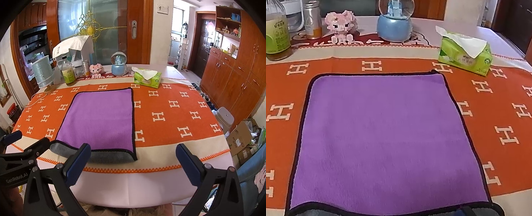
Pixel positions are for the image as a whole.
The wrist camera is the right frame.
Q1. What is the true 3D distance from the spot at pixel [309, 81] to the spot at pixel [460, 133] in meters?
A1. Roughly 0.321m.

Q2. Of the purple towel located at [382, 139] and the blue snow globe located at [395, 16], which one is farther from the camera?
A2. The blue snow globe.

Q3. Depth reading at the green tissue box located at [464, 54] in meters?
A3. Roughly 0.520m.

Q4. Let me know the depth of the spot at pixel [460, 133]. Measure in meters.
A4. Roughly 0.384m.

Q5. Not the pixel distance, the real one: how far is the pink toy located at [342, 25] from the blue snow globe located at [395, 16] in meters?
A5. Roughly 0.149m.

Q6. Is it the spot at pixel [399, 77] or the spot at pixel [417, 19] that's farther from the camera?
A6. The spot at pixel [417, 19].

